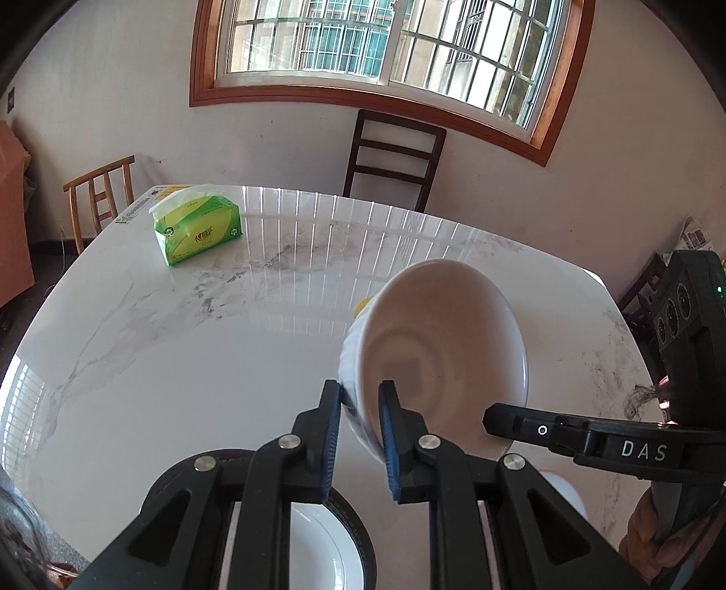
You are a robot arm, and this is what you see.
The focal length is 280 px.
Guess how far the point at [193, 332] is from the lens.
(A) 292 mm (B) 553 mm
A
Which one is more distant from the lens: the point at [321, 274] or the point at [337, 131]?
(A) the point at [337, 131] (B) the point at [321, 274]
A
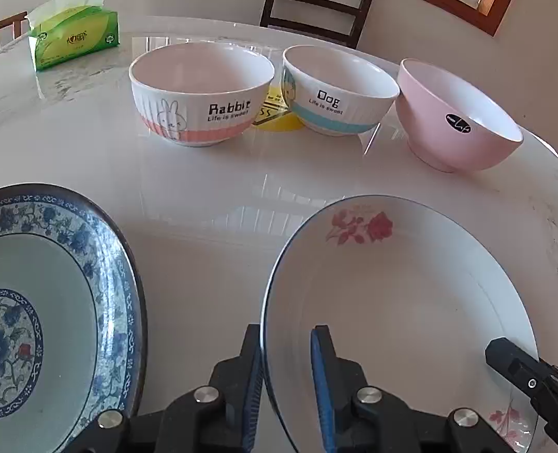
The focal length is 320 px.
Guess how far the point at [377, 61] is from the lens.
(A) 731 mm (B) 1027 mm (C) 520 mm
C
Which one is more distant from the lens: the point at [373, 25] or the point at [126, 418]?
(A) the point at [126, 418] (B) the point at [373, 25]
B
